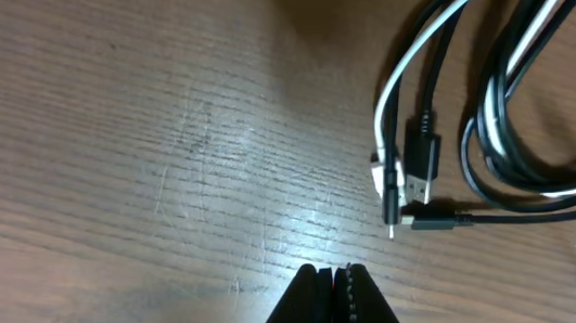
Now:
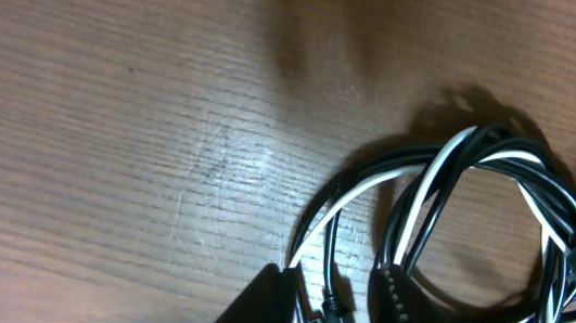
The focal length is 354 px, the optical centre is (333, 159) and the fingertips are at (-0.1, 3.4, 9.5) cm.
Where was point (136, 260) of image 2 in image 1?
[121, 234]
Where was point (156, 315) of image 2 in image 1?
[143, 288]
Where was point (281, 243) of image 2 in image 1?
[263, 216]
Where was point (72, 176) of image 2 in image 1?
[57, 151]
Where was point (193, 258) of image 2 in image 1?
[177, 231]
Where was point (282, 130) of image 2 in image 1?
[263, 107]
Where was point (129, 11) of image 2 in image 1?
out of view
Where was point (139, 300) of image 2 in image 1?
[125, 273]
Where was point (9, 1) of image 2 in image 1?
out of view
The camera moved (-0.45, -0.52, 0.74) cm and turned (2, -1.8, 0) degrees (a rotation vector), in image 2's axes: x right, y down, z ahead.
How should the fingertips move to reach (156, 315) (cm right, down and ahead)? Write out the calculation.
Match in image 1: (143, 288)
Lens distortion: small, but there's too little parallax to triangulate reliably
Depth ≈ 17.7 cm
Right of the camera = (x − centre x) × depth ÷ focal length = (156 − 333) × 17.7 ÷ 354 = -8.8 cm
Down from the camera = (y − centre y) × depth ÷ focal length = (315 − 159) × 17.7 ÷ 354 = 7.8 cm
Offset = (right, down, depth) − fingertips = (-8.8, 7.8, 17.7) − (-0.1, 3.4, 9.5) = (-8.7, 4.4, 8.2) cm
Between the fingers? no
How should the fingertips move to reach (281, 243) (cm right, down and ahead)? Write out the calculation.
Match in image 1: (263, 216)
Lens distortion: small
Without the rotation = (263, 216) rotated by (-2, 1.8, 0) degrees = (274, 228)
Shift in y = 228 − 243 = -15 px
Pixels from centre = 228 − 159 = 69 px
Depth = (focal length × move down − pixels from centre × move ahead) ÷ shift = (354 × (-0.52) − 69 × 0.74) ÷ (-15) = (-184.08 − 51.06) ÷ (-15) = -235.14 ÷ (-15) = 15.7 cm
Right of the camera = (x − centre x) × depth ÷ focal length = (281 − 333) × 15.7 ÷ 354 = -2.3 cm
Down from the camera = (y − centre y) × depth ÷ focal length = (243 − 159) × 15.7 ÷ 354 = 3.7 cm
Offset = (right, down, depth) − fingertips = (-2.3, 3.7, 15.7) − (-0.1, 3.4, 9.5) = (-2.2, 0.3, 6.2) cm
Between the fingers? no
